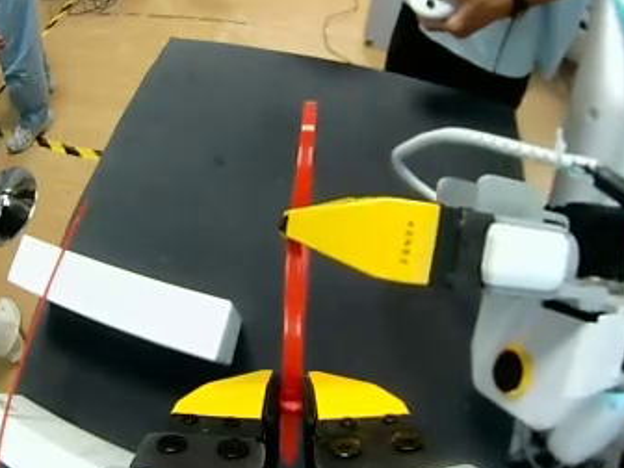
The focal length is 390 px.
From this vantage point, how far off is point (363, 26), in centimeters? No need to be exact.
Roughly 180 centimeters.

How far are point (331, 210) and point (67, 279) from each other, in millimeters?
Just about 378 millimeters.

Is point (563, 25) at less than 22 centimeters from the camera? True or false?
false

